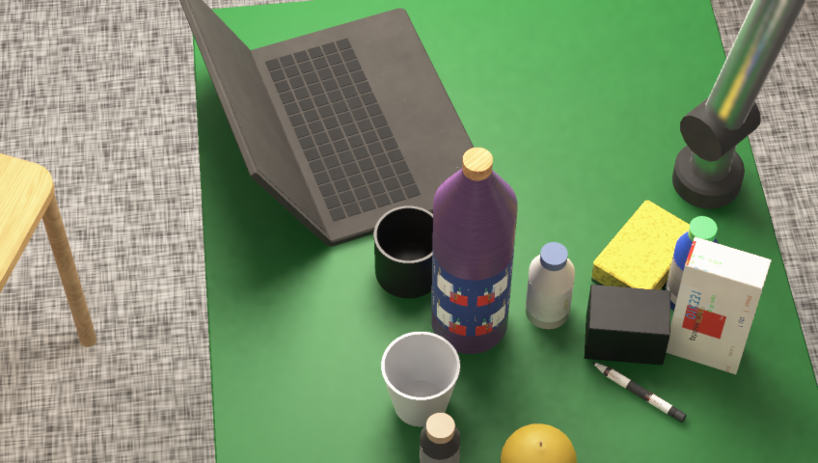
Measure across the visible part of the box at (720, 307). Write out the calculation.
Actual span: about 8.4 cm
Edge pixels: (678, 294), (753, 317)
Span in the image = sqrt((753 - 678)^2 + (317 - 294)^2) = 78 px
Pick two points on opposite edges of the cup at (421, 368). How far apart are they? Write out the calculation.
Actual span: about 9.2 cm
Edge pixels: (409, 332), (436, 412)
Span in the image = sqrt((436 - 409)^2 + (412 - 332)^2) = 84 px
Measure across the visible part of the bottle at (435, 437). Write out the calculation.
Actual span: about 4.2 cm
Edge pixels: (420, 437), (459, 437)
Span in the image = 459 - 420 = 39 px
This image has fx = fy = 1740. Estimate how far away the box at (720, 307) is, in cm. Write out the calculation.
Depth = focal length * actual span / span in the image = 1740 * 8.4 / 78 = 187.4 cm
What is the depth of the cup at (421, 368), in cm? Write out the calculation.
Depth = focal length * actual span / span in the image = 1740 * 9.2 / 84 = 190.6 cm
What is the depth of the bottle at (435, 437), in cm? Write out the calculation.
Depth = focal length * actual span / span in the image = 1740 * 4.2 / 39 = 187.4 cm
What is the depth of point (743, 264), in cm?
183.1
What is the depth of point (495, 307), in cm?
191.1
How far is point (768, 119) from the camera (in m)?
3.22
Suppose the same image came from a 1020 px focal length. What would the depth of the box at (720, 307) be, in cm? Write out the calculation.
Depth = focal length * actual span / span in the image = 1020 * 8.4 / 78 = 109.8 cm
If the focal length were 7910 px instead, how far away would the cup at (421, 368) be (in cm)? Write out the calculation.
Depth = focal length * actual span / span in the image = 7910 * 9.2 / 84 = 866.3 cm
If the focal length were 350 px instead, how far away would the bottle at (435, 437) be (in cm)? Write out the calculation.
Depth = focal length * actual span / span in the image = 350 * 4.2 / 39 = 37.7 cm
